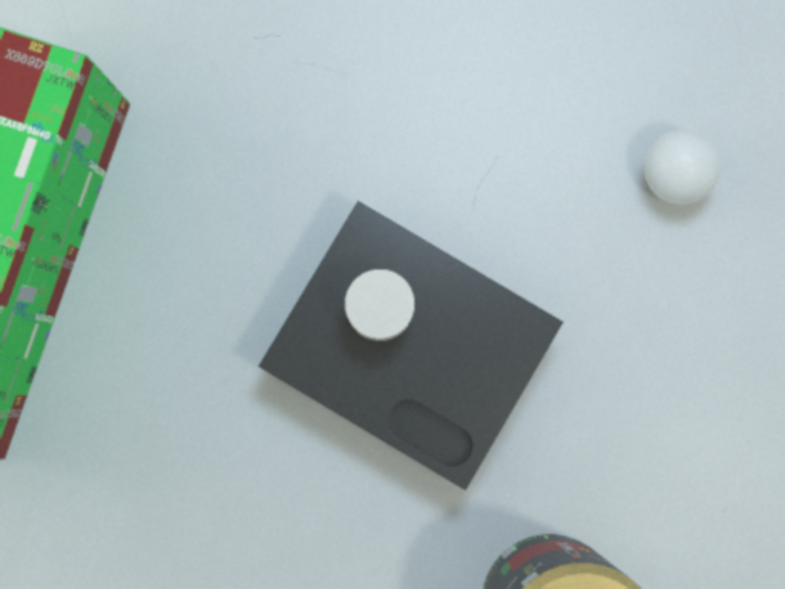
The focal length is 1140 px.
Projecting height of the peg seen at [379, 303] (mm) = 31
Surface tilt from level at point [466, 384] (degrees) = 0
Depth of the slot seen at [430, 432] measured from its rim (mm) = 7
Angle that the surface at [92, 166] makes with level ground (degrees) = 90
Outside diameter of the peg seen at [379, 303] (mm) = 34
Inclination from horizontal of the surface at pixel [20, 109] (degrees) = 0
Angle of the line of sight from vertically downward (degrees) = 5
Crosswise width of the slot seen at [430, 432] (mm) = 21
